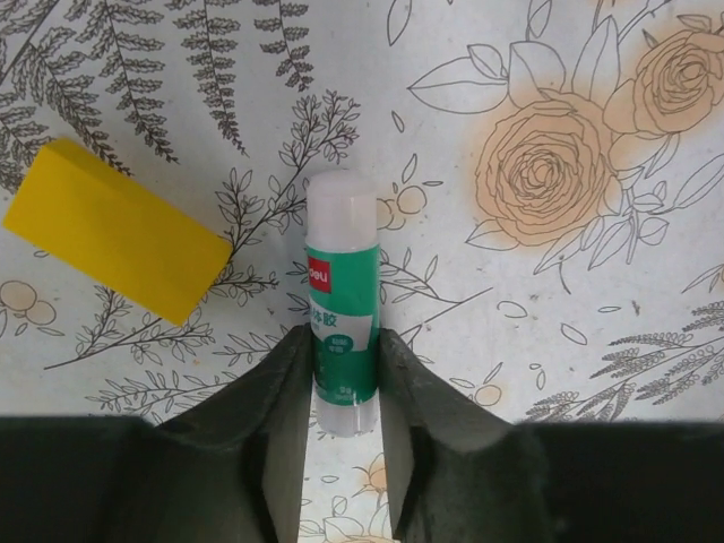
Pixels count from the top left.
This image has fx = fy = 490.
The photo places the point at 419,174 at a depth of thirteen centimetres.
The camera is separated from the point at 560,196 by fourteen centimetres.
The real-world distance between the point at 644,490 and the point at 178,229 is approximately twelve centimetres.
